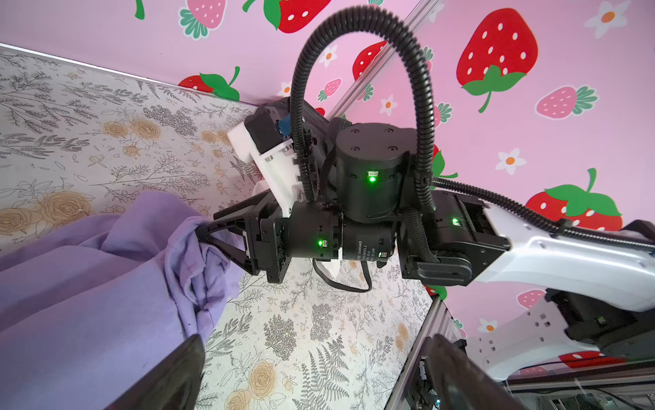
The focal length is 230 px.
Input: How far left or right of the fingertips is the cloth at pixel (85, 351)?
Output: left: 17.6 centimetres
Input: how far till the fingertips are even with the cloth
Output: 5.3 centimetres
